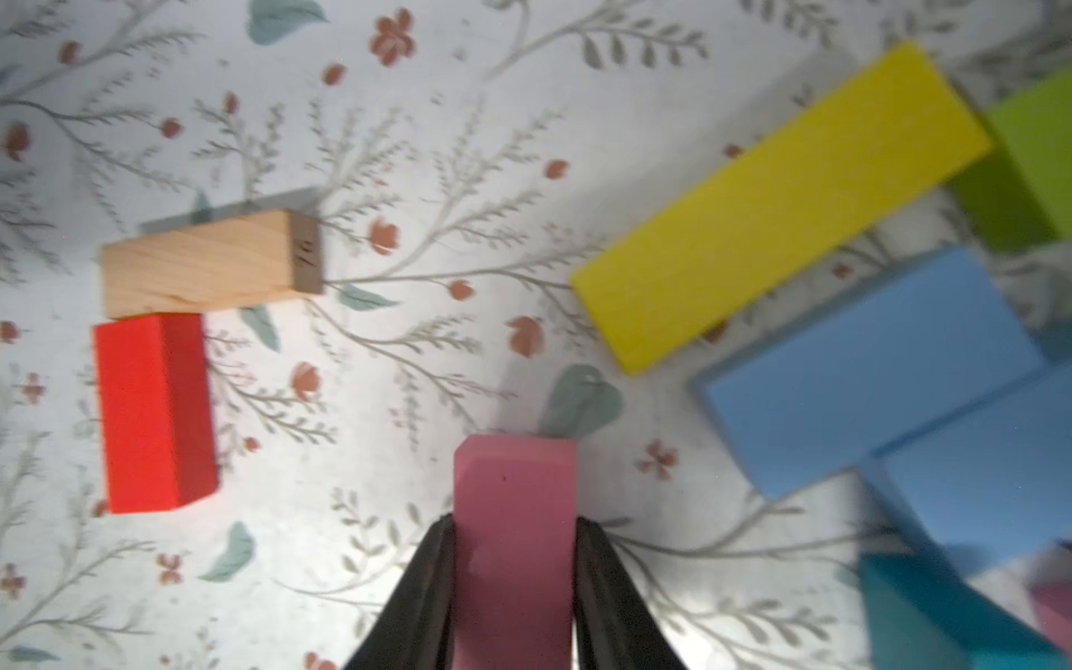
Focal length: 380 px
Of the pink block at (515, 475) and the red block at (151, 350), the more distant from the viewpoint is the red block.
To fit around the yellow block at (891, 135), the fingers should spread 2.8 cm.
